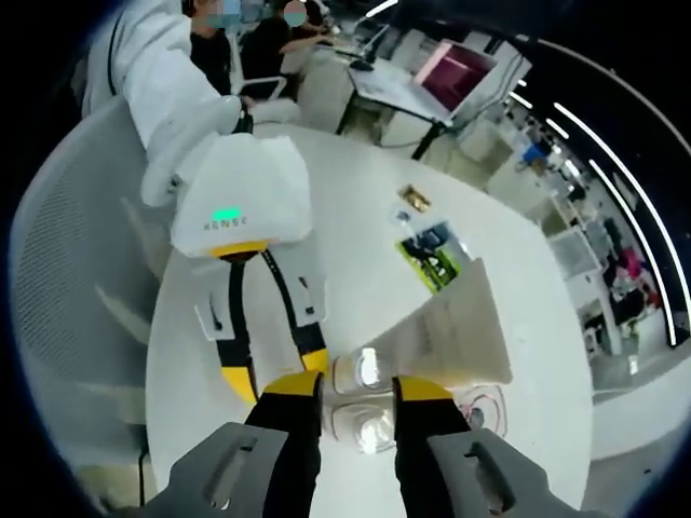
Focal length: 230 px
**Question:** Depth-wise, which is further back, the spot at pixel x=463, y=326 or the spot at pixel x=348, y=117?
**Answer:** the spot at pixel x=348, y=117

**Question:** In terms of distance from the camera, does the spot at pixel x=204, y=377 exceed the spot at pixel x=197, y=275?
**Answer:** yep

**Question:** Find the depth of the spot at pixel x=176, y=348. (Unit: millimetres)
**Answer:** ~167 millimeters

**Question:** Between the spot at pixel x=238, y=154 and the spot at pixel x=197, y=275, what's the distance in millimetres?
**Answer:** ~93 millimeters

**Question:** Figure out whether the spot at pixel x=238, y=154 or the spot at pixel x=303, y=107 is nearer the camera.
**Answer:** the spot at pixel x=238, y=154

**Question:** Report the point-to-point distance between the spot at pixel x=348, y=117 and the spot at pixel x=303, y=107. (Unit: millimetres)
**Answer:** ~405 millimeters

